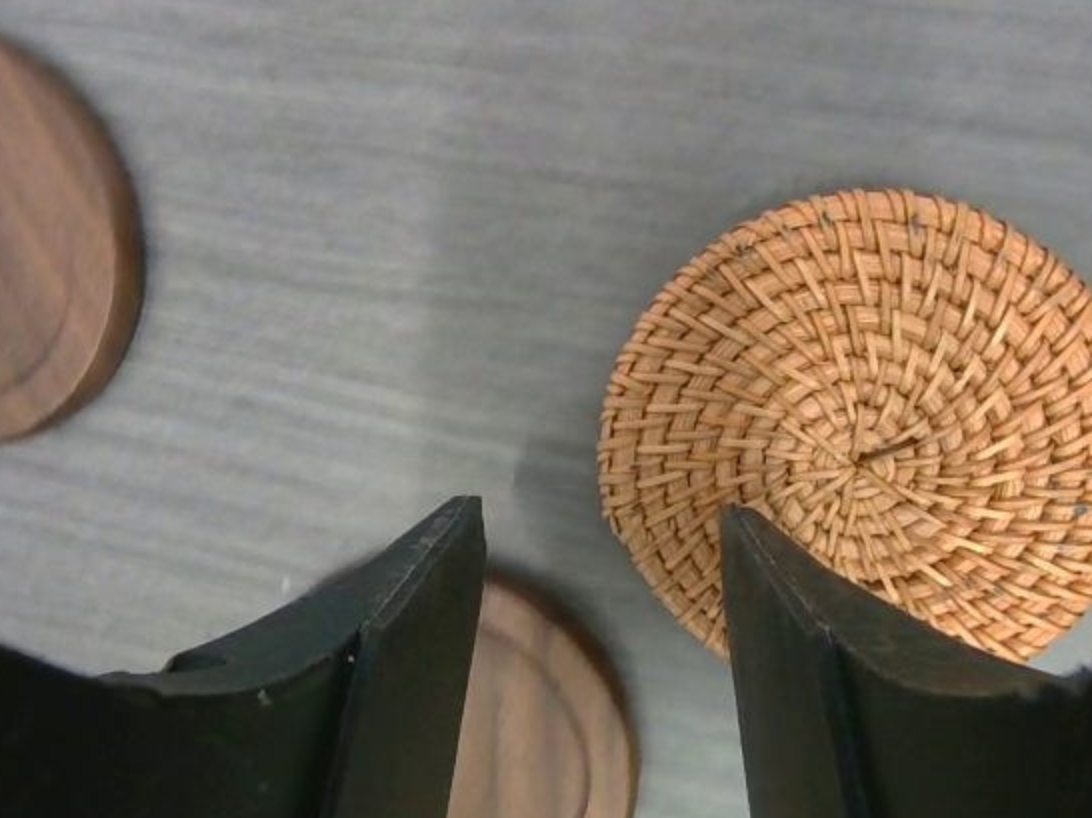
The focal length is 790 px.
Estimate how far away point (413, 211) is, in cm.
15.7
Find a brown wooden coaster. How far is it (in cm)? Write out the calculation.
Position in the image: (57, 249)
Edges: (55, 421), (56, 77)
Apparent size = √((56 - 55)² + (421 - 77)²) = 344 px
Actual size ≈ 7.2 cm
Depth = focal length · actual size / apparent size = 790 · 7.2 / 344 = 16.5 cm
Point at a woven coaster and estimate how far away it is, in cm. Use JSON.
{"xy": [875, 369], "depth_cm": 13.9}
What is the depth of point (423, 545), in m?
0.115
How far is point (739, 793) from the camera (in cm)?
16.7
